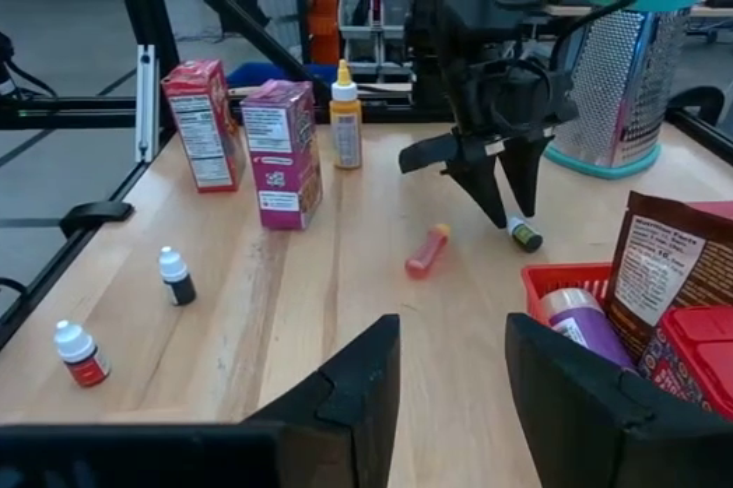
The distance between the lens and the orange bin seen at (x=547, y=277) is 308 mm.
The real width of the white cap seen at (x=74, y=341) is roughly 25 mm.
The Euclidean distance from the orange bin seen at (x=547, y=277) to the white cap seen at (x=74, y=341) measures 304 mm.
